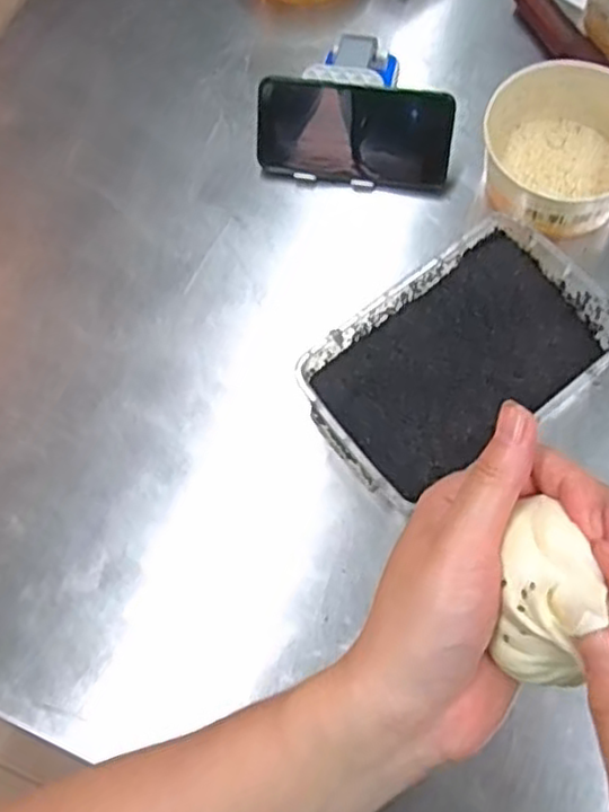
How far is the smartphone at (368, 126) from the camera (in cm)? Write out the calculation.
Edges: (257, 124), (451, 144)
Physical size parallel to the image plane: about 16.3 cm
Size in pixels = sqrt((451 - 257)^2 + (144 - 124)^2) = 195 px
Focal length: about 770 px
Depth = focal length * physical size / size in pixels = 770 * 16.3 / 195 = 64.4 cm
